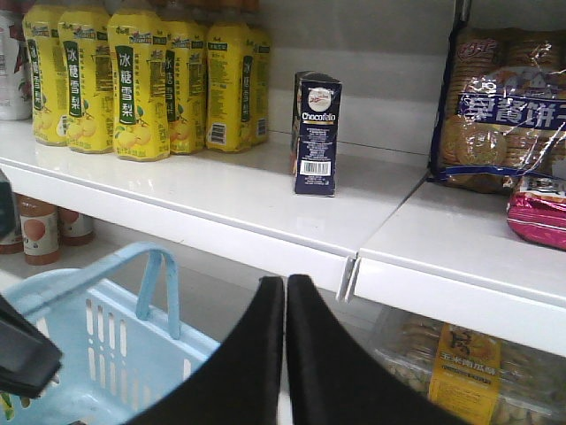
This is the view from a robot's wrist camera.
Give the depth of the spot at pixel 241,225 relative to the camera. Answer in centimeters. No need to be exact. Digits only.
38
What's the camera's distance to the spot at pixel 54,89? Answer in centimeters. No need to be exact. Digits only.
57
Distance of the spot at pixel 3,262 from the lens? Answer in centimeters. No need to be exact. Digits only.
89
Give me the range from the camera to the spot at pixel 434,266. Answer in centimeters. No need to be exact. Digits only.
31
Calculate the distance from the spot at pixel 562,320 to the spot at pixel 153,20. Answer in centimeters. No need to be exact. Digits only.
49
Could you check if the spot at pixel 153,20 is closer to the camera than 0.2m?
no
